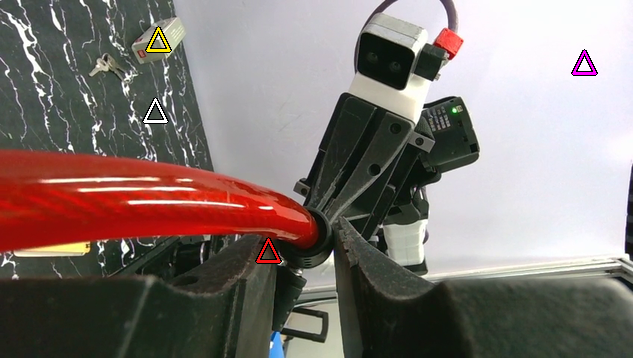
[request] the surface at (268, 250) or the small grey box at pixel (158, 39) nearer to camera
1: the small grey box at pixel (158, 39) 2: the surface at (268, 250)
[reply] 2
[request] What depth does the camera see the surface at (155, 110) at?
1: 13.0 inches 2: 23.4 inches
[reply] 2
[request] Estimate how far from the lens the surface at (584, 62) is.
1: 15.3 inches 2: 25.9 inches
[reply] 2
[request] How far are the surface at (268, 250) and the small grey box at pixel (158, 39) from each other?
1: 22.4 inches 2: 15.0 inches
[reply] 1
